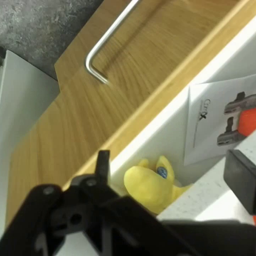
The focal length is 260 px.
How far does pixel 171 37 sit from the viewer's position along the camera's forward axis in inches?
8.35

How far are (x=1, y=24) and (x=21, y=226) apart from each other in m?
1.047

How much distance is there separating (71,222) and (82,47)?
759 millimetres

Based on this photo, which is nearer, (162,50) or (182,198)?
(162,50)

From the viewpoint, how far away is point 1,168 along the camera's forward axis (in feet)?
1.505

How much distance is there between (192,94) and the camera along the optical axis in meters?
0.351

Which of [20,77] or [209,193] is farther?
[20,77]

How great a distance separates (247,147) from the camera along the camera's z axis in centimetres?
23.9

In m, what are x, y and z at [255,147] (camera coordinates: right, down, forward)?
(0.112, 0.017, 0.234)

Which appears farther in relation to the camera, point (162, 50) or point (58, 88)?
point (58, 88)

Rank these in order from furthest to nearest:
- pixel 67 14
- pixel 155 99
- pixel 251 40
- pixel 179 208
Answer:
pixel 67 14 → pixel 251 40 → pixel 179 208 → pixel 155 99

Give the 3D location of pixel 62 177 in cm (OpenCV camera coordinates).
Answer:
(-5.7, 4.4, 22.5)

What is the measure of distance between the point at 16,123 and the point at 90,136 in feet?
1.488

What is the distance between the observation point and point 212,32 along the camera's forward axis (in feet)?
0.597

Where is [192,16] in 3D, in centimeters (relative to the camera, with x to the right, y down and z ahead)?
(5.0, -8.7, 20.5)

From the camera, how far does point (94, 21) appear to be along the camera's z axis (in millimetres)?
834

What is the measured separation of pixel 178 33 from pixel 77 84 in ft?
0.455

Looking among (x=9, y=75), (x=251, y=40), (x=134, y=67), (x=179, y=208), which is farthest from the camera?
(x=9, y=75)

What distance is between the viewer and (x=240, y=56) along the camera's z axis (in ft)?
1.135

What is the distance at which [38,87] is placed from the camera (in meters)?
0.900

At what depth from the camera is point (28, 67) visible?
991 mm

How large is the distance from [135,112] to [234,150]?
7.5 cm

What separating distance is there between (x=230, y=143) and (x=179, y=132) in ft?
0.350
